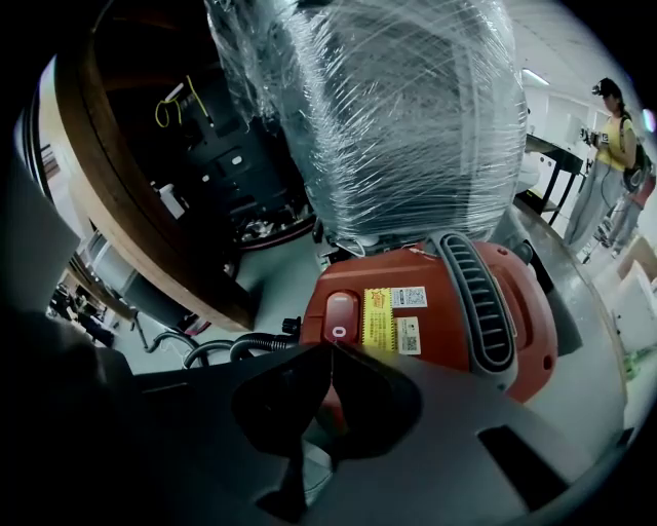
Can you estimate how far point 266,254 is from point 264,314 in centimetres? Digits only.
43.5
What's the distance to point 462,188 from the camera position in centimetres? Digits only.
27.8
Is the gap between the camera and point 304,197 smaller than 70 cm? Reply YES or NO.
NO
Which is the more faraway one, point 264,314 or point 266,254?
point 266,254
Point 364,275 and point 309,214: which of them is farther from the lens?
point 309,214
